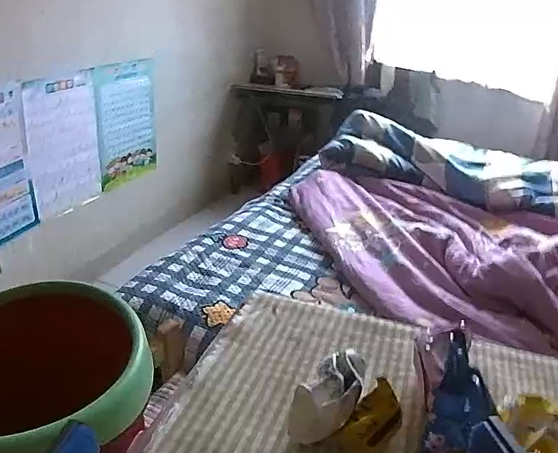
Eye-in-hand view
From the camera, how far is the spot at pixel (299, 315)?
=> 1.6 feet
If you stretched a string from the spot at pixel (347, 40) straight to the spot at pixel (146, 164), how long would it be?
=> 4.8 feet
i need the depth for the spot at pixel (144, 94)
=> 6.9 feet
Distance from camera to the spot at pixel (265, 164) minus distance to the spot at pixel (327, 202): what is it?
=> 4.6 feet
